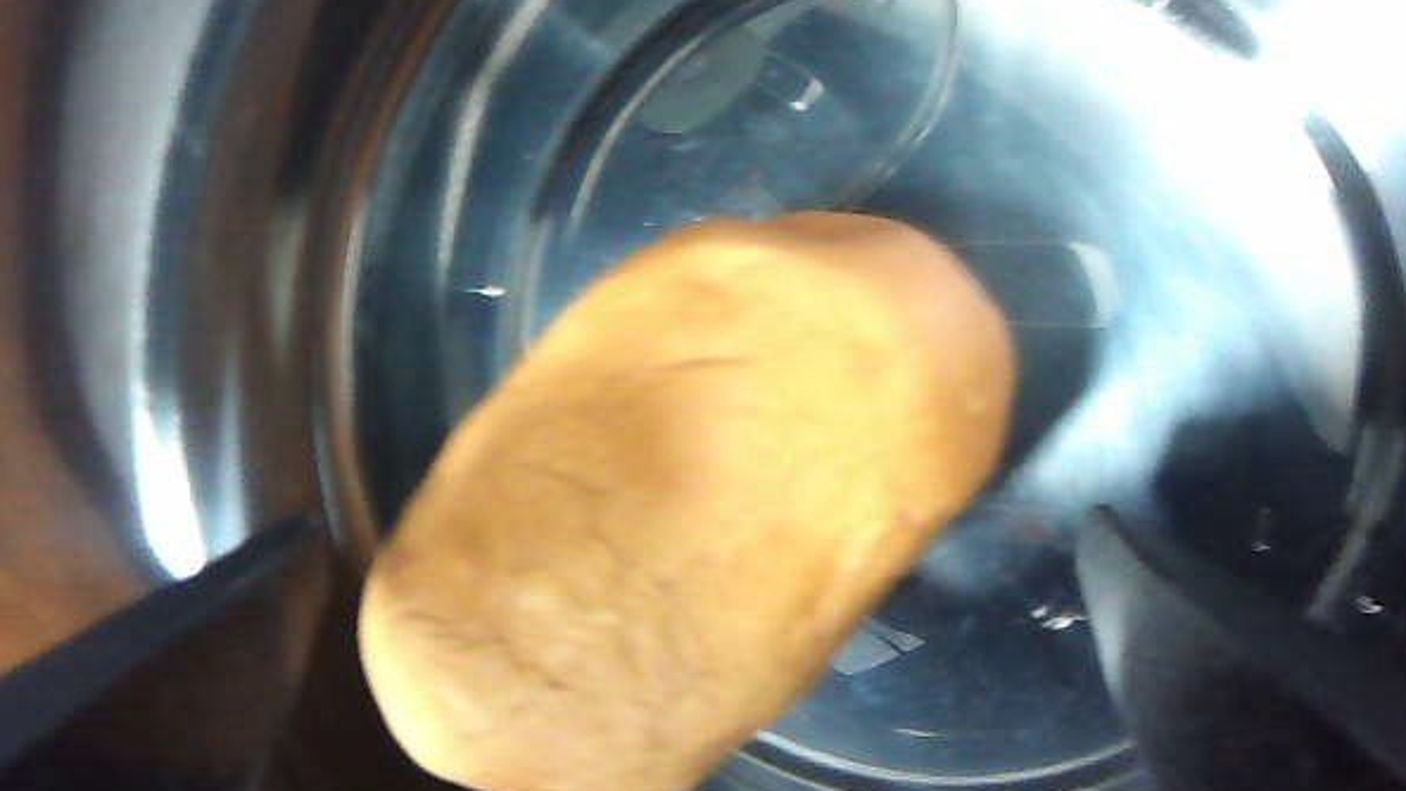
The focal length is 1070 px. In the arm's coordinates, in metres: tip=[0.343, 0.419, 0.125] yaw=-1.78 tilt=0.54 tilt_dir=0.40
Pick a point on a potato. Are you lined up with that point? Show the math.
Potato: pixel (682, 509)
Spot straight below the gripper: (709, 546)
Gap right in the image ≈ 0.002 m
Gap up in the image ≈ 0.006 m
Image right, in the arm's axes = (cos(yaw), sin(yaw)) = (cos(-1.78), sin(-1.78)) = (-0.208, -0.978)
Image up, in the arm's axes = (-sin(yaw), cos(yaw)) = (0.978, -0.208)
Move = gap right × image right + gap up × image up = 0.002 × (-0.208, -0.978) + 0.006 × (0.978, -0.208) = (0.005, -0.003) m
Goal = tip + move = (0.343, 0.419) + (0.005, -0.003) = (0.348, 0.416) m
Length of the move = √(0.005² + (-0.003)²) = 0.006 m
Lined up (within 0.02 m)? 0.006 < 0.02, so yes
